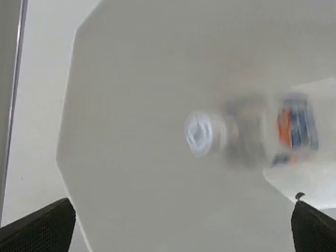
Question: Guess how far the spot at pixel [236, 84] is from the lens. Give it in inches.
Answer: 15.2 in, roughly.

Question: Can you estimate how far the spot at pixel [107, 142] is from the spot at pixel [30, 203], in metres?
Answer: Best guess: 0.529 m.

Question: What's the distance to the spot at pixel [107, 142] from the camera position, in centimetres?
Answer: That's 26.9 cm.

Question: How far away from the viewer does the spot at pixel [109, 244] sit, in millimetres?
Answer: That's 231 mm.

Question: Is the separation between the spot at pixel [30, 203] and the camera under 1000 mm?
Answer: yes

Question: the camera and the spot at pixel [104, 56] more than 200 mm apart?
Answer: yes

